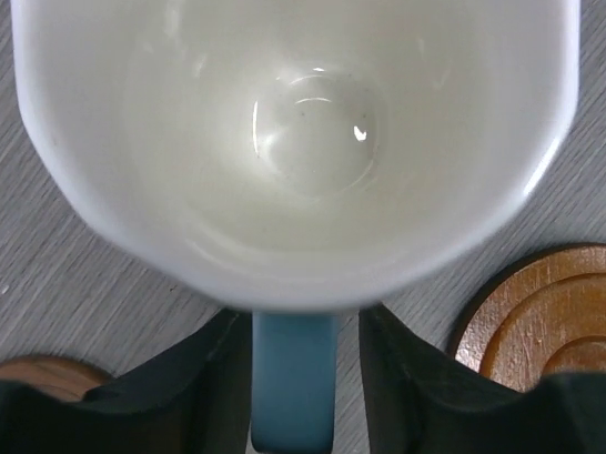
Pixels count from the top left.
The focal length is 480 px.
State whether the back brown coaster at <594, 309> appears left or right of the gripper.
right

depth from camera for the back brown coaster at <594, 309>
around 7.1in

